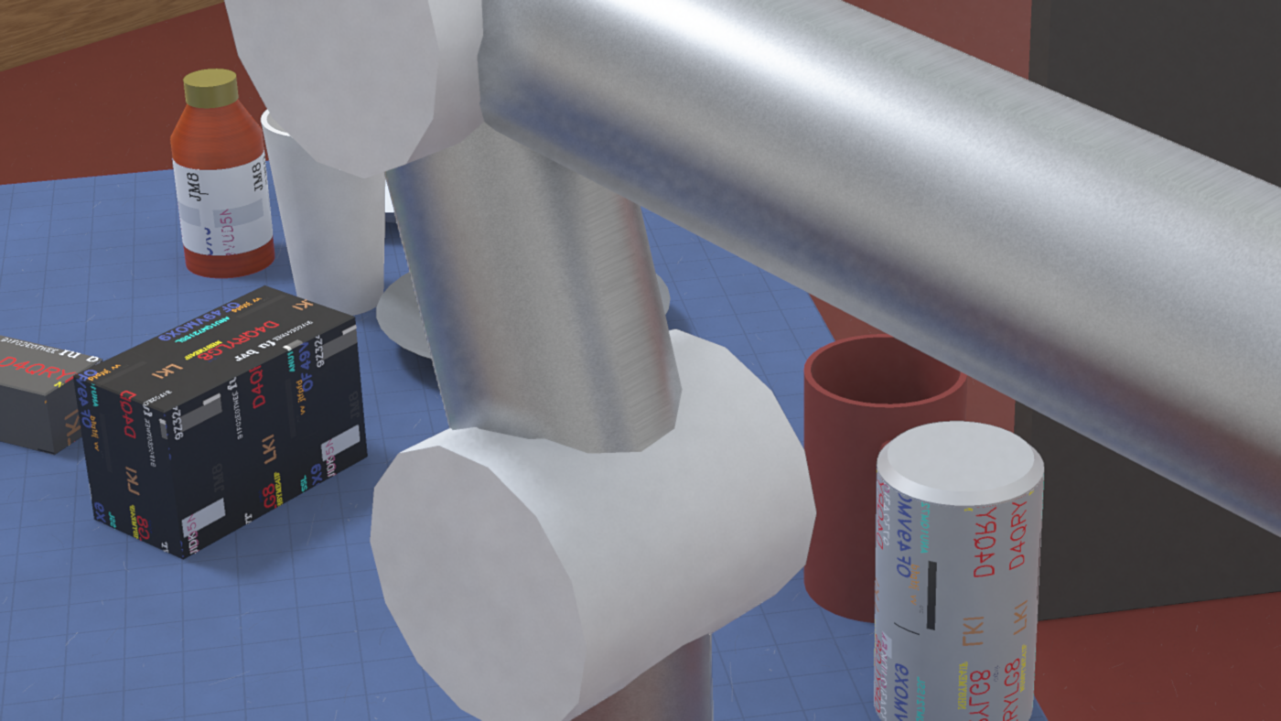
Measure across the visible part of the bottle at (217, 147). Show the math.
True size ≈ 12.2 cm
Opposite edges: (209, 70), (232, 277)
Apparent size = √((232 - 209)² + (277 - 70)²) = 208 px
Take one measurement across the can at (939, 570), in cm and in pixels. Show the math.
True size ≈ 6.5 cm
Opposite edges: (876, 570), (1039, 572)
Apparent size = √((1039 - 876)² + (572 - 570)²) = 163 px
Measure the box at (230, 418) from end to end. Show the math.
True size ≈ 14.3 cm
Opposite edges: (89, 485), (358, 359)
Apparent size = √((358 - 89)² + (485 - 359)²) = 297 px
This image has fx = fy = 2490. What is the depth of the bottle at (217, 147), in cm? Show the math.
Depth = focal length × true size / apparent size = 2490 × 12.2 / 208 = 146.0 cm
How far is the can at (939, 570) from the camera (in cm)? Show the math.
Depth = focal length × true size / apparent size = 2490 × 6.5 / 163 = 99.3 cm
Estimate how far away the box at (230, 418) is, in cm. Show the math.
Depth = focal length × true size / apparent size = 2490 × 14.3 / 297 = 119.9 cm
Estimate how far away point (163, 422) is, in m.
1.142
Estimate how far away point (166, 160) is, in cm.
392.5
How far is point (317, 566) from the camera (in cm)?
116.6
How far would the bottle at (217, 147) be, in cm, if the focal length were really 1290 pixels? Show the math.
Depth = focal length × true size / apparent size = 1290 × 12.2 / 208 = 75.7 cm
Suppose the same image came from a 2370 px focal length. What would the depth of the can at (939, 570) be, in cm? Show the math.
Depth = focal length × true size / apparent size = 2370 × 6.5 / 163 = 94.5 cm
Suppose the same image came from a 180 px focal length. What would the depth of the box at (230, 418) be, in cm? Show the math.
Depth = focal length × true size / apparent size = 180 × 14.3 / 297 = 8.7 cm
